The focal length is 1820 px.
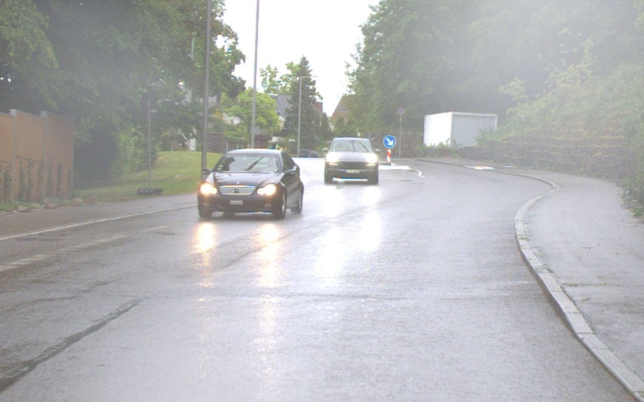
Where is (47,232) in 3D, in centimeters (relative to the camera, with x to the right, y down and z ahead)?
(-428, 49, 2841)

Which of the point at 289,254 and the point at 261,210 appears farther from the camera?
the point at 261,210

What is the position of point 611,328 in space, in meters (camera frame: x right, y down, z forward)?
(2.32, 1.02, 14.57)

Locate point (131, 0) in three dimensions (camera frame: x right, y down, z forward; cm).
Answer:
(-414, -433, 3953)

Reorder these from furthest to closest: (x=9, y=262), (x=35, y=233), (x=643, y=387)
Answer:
(x=35, y=233) → (x=9, y=262) → (x=643, y=387)

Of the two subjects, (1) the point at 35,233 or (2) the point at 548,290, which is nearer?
(2) the point at 548,290

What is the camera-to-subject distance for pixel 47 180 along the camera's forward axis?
3738 cm

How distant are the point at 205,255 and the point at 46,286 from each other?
590 cm

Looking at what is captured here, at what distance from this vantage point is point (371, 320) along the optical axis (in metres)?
15.5

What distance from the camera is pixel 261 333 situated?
14.4m

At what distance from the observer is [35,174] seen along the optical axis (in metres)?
36.5

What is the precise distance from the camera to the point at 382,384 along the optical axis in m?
11.6

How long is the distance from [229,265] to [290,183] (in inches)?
573

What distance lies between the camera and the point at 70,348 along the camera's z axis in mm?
13418

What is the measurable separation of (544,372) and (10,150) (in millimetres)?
23664

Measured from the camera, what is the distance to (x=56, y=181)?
38329 millimetres

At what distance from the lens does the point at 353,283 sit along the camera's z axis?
19372 millimetres

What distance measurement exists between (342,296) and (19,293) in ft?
10.4

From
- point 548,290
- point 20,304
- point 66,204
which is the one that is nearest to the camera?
point 20,304

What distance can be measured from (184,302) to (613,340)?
16.1ft

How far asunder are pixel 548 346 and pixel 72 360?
11.9 feet

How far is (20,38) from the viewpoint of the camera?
36545 millimetres

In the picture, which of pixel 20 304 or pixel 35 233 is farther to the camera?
pixel 35 233
